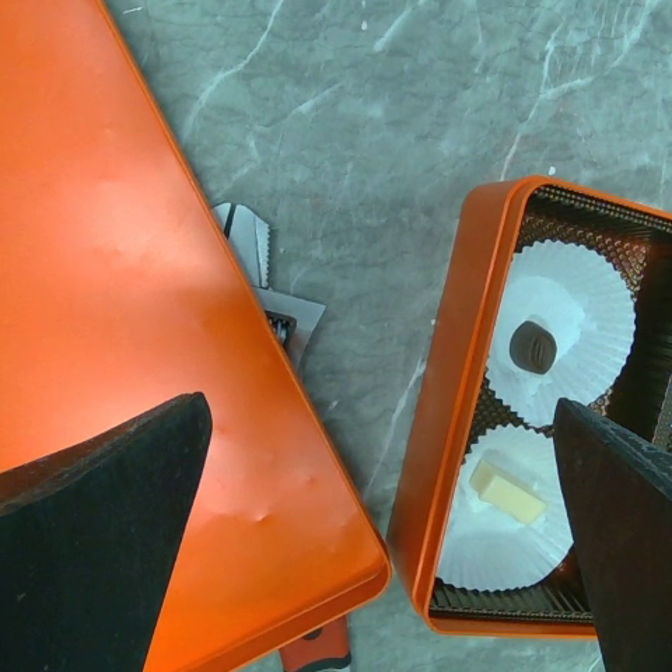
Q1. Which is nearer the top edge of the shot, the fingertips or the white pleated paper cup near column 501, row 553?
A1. The fingertips are nearer the top of the shot than the white pleated paper cup near column 501, row 553.

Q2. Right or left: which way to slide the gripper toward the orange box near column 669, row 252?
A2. Confirmed: right.

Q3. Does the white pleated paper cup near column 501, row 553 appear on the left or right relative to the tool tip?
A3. Going by the photo, right.

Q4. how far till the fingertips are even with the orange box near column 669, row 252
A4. That'd be 5.5 in.

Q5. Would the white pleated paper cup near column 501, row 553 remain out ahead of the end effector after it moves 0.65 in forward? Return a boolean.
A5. true

